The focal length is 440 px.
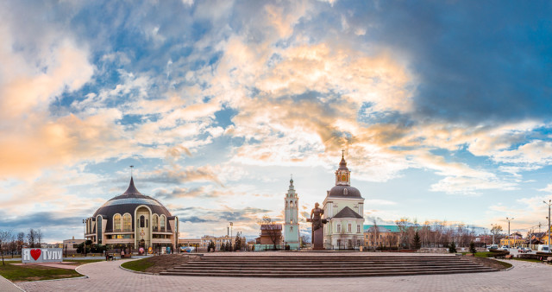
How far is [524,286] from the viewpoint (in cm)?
2138

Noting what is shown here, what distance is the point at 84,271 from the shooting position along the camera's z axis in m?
29.8

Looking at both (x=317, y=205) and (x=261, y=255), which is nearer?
(x=261, y=255)

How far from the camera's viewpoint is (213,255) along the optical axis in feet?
108

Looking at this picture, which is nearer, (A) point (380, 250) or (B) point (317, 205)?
(B) point (317, 205)

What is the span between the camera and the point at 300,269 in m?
26.1

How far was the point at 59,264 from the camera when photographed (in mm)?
36875

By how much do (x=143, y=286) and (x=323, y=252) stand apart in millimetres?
20137

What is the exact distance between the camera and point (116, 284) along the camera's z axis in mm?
21844

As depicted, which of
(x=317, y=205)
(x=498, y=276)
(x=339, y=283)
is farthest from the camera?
(x=317, y=205)

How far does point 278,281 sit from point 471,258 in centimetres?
1892

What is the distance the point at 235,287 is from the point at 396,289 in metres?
7.26

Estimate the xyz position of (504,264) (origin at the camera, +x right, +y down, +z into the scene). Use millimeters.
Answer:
(18542, 9603, 35469)

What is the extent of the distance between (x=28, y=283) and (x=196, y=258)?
11.1 m

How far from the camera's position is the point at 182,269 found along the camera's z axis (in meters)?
28.1

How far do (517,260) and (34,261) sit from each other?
47117mm

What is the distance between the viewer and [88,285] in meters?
21.4

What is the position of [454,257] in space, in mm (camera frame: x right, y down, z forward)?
(13853, 8579, 33906)

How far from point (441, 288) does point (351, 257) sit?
32.2 ft

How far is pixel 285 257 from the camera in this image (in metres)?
29.2

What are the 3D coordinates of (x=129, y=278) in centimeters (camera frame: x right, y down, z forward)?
(-842, 763, 2523)

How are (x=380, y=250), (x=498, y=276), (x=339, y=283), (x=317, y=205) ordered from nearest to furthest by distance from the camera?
(x=339, y=283) < (x=498, y=276) < (x=317, y=205) < (x=380, y=250)
